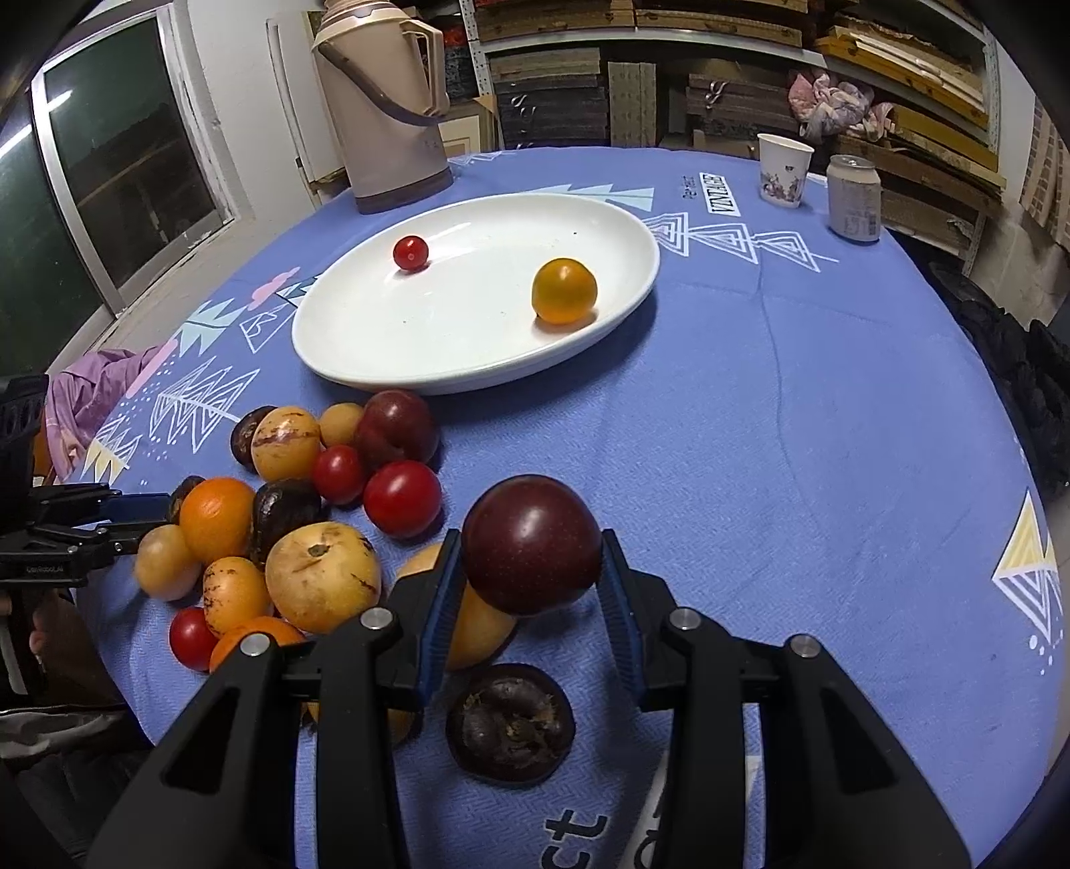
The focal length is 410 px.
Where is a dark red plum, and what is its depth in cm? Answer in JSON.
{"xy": [532, 543], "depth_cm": 10.0}
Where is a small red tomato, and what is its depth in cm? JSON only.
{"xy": [410, 253], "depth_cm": 30.1}
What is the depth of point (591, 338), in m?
0.200
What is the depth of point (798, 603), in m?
0.125
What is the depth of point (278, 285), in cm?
40.0
